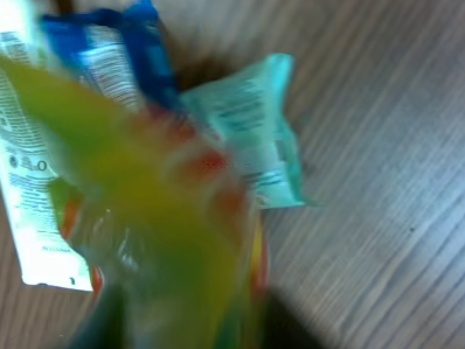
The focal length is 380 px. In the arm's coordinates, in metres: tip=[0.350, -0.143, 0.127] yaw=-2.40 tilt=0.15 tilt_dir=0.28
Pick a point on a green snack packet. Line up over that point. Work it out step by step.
Green snack packet: pixel (235, 105)
Going straight down, the gripper lands at: (222, 164)
Gap right in the image: about 0.005 m
Gap up in the image: about 0.029 m
Image right, in the arm's axes = (cos(yaw), sin(yaw)) = (cos(-2.40), sin(-2.40)) = (-0.737, -0.675)
Image up, in the arm's axes = (-sin(yaw), cos(yaw)) = (0.675, -0.737)
Move = gap right * image right + gap up * image up = 0.005 * (-0.737, -0.675) + 0.029 * (0.675, -0.737) = (0.016, -0.025) m
Target = tip + move = (0.350, -0.143) + (0.016, -0.025) = (0.366, -0.168) m
Length of the move = sqrt(0.016^2 + (-0.025)^2) = 0.030 m
Lined up before the move (within 0.02 m)? 0.030 >= 0.02, so no
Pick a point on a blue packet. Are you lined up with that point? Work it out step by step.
Blue packet: pixel (105, 40)
Going straight down, the gripper lands at: (222, 164)
Gap right in the image: about -0.055 m
Gap up in the image: about 0.058 m
Image right, in the arm's axes = (cos(yaw), sin(yaw)) = (cos(-2.40), sin(-2.40)) = (-0.737, -0.675)
Image up, in the arm's axes = (-sin(yaw), cos(yaw)) = (0.675, -0.737)
Move = gap right * image right + gap up * image up = -0.055 * (-0.737, -0.675) + 0.058 * (0.675, -0.737) = (0.080, -0.006) m
Target = tip + move = (0.350, -0.143) + (0.080, -0.006) = (0.430, -0.149) m
Length of the move = sqrt(0.080^2 + (-0.006)^2) = 0.080 m
Lined up (within 0.02 m)? 0.080 >= 0.02, so no
